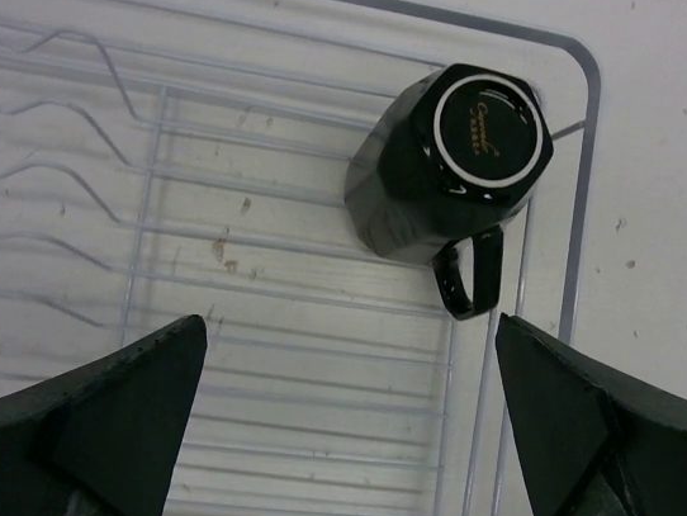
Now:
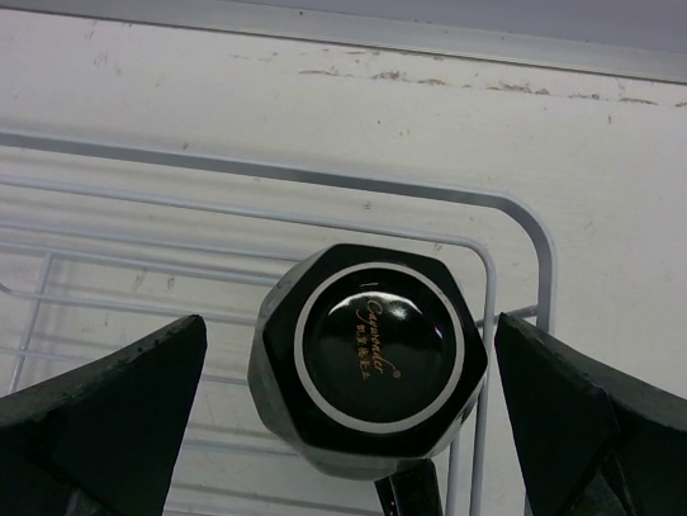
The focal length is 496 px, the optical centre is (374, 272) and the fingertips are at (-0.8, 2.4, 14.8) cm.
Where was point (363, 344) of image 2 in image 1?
[474, 132]
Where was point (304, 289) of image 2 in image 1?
[438, 90]
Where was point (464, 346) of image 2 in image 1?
[542, 136]
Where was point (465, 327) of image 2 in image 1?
[543, 125]
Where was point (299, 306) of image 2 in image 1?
[436, 100]
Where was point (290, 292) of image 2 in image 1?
[427, 92]
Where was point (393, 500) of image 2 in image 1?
[459, 271]
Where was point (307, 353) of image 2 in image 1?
[442, 132]
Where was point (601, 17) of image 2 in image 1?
out of view
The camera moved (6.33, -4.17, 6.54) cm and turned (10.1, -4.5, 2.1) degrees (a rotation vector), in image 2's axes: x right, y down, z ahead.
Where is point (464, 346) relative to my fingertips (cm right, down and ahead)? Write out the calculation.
Same point in image 1: (542, 136)
Lens distortion: small
Corrected for the turn = (542, 136) rotated by (-10.1, 4.5, -2.1) degrees = (577, 217)
Parallax in y = 217 - 346 = -129 px
Pixels from centre = 217 - 272 = -55 px
Depth = (focal length · move down - pixels from centre · move ahead) / parallax = (496 · (-4.17) - (-55) · 6.54) / (-129) = (-2068.32 - (-359.7)) / (-129) = -1708.62 / (-129) = 13.2 cm
Right of the camera = (x - centre x) · depth / focal length = (464 - 374) · 13.2 / 496 = 2.4 cm
Down from the camera = (y - centre y) · depth / focal length = (346 - 272) · 13.2 / 496 = 2.0 cm
Offset = (right, down, depth) - fingertips = (2.4, 2.0, 13.2) - (-0.8, 2.4, 14.8) = (3.2, -0.4, -1.6) cm
Is that point where the fingertips would close? maybe
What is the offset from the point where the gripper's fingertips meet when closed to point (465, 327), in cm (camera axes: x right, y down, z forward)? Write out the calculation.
Same point in image 1: (543, 125)
Lens distortion: small
Corrected for the turn = (543, 125) rotated by (-10.1, 4.5, -2.1) degrees = (577, 207)
Parallax in y = 207 - 327 = -120 px
Pixels from centre = 207 - 272 = -65 px
Depth = (focal length · move down - pixels from centre · move ahead) / parallax = (496 · (-4.17) - (-65) · 6.54) / (-120) = (-2068.32 - (-425.1)) / (-120) = -1643.22 / (-120) = 13.7 cm
Right of the camera = (x - centre x) · depth / focal length = (465 - 374) · 13.7 / 496 = 2.5 cm
Down from the camera = (y - centre y) · depth / focal length = (327 - 272) · 13.7 / 496 = 1.5 cm
Offset = (right, down, depth) - fingertips = (2.5, 1.5, 13.7) - (-0.8, 2.4, 14.8) = (3.3, -0.9, -1.1) cm
Is that point where the fingertips would close? maybe
